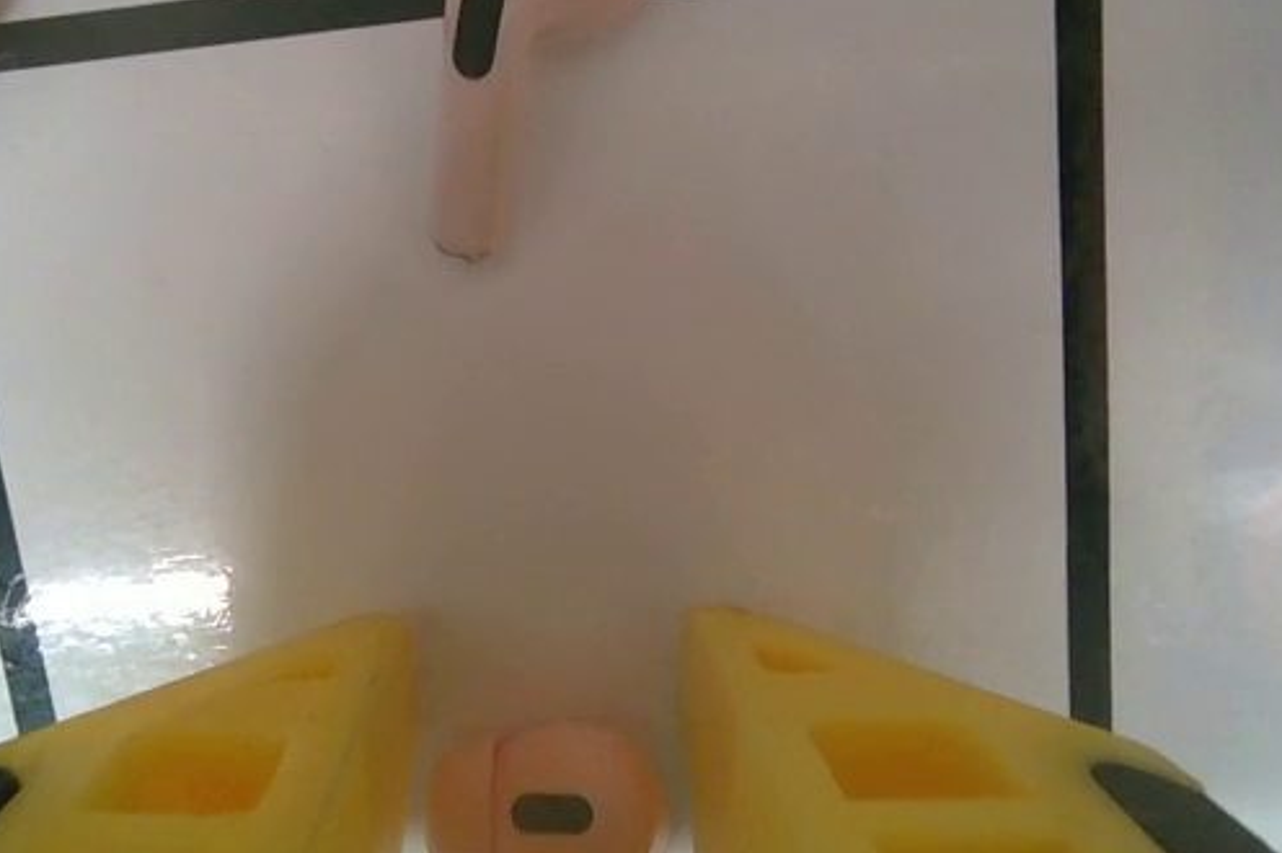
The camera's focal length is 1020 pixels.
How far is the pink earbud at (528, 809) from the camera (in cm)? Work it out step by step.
True size ≈ 2.2 cm
Edges: (427, 809), (665, 809)
Apparent size = 665 - 427 = 238 px
Depth = focal length * true size / apparent size = 1020 * 2.2 / 238 = 9.4 cm
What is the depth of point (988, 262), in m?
0.087
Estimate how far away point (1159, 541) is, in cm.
9.2
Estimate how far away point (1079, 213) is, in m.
0.087
